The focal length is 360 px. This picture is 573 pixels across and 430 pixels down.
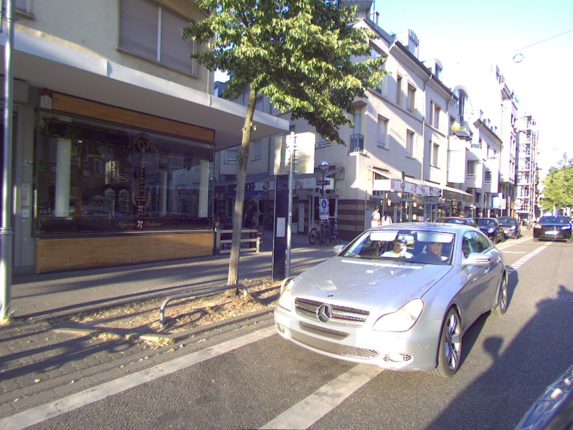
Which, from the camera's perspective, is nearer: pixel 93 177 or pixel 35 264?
pixel 35 264

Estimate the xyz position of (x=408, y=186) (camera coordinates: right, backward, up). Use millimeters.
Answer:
(6339, -18764, 1451)

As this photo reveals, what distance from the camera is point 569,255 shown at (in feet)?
45.1

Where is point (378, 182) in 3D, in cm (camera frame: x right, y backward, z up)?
(472, -1850, 160)

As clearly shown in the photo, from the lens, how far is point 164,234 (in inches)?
362

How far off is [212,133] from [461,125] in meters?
25.1

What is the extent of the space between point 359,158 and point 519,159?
50595mm

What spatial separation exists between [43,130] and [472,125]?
35.6 meters

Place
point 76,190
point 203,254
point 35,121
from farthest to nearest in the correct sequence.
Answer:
point 76,190
point 203,254
point 35,121

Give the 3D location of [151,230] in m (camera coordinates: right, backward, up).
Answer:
(-3.40, -8.82, -0.39)

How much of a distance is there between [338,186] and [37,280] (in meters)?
14.4

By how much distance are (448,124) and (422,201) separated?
785cm

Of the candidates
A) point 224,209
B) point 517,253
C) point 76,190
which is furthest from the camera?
point 224,209

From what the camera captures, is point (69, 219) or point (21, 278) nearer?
point (21, 278)

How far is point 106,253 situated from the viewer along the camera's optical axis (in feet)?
26.5

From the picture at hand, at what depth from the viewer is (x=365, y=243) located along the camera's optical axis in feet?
18.1

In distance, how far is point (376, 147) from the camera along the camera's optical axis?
18.7 m

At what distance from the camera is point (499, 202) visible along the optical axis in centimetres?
4187

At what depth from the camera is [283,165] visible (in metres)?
7.14

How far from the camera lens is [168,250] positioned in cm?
932

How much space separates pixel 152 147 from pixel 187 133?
120 cm

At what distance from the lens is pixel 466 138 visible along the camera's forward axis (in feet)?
94.4

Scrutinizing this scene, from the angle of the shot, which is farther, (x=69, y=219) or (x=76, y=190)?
(x=76, y=190)
